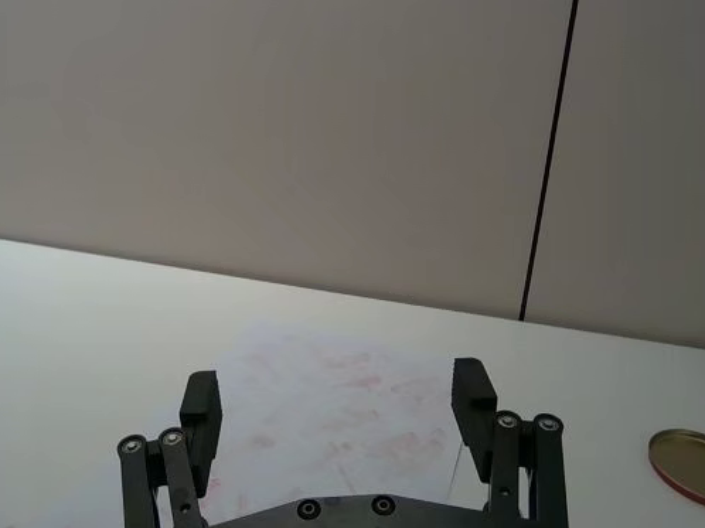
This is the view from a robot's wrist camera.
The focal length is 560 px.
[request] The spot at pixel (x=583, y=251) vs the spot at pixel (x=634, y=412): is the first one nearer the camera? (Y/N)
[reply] N.
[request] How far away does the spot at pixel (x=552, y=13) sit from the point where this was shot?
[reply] Depth: 43.1 centimeters.
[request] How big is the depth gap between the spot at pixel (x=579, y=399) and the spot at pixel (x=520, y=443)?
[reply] Approximately 29.7 centimeters.
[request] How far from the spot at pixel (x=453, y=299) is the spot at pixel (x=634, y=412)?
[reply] Best guess: 18.6 centimeters.
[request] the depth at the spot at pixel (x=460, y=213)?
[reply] About 51.8 centimeters.
